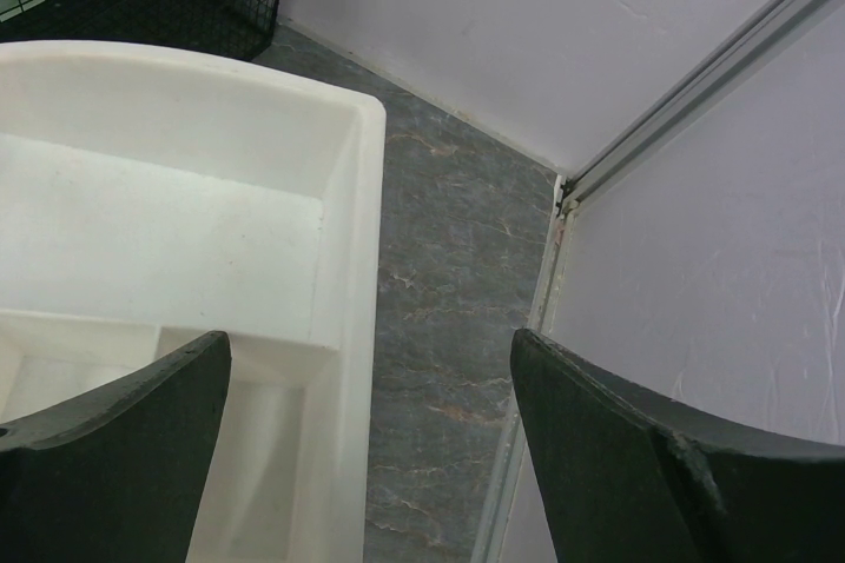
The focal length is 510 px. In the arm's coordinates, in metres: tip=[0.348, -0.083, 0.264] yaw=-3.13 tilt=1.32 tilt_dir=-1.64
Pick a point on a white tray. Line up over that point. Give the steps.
White tray: pixel (355, 233)
Spot straight below the gripper: (360, 348)
Gap right in the image ≈ -0.003 m
Gap up in the image ≈ 0.040 m
Image right, in the arm's axes = (cos(yaw), sin(yaw)) = (cos(-3.13), sin(-3.13)) = (-1.000, -0.012)
Image up, in the arm's axes = (-sin(yaw), cos(yaw)) = (0.012, -1.000)
Move = gap right × image right + gap up × image up = -0.003 × (-1.000, -0.012) + 0.040 × (0.012, -1.000) = (0.003, -0.040) m
Goal = tip + move = (0.348, -0.083) + (0.003, -0.040) = (0.351, -0.123) m
Distance to move = √(0.003² + (-0.040)²) = 0.040 m
Lined up to begin with (within 0.02 m)? 0.040 ≥ 0.02, so no
